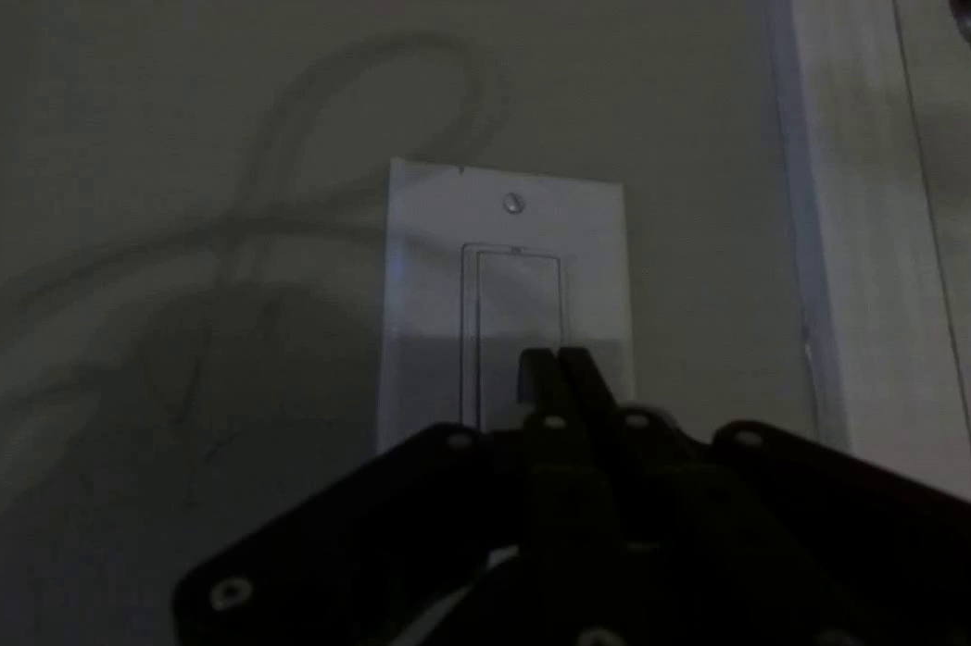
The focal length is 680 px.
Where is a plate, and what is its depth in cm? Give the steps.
Location: (431, 267)
Opposite edges: (384, 305), (631, 317)
Size in pixels = √((631 − 384)² + (317 − 305)²) = 247 px
Real size ≈ 8.1 cm
Depth = focal length × real size / size in pixels = 680 × 8.1 / 247 = 22.3 cm
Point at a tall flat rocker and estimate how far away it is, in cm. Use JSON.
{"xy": [517, 304], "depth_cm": 21.5}
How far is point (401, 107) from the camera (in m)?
0.23
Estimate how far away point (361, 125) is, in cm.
22.1
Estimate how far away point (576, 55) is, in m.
0.25
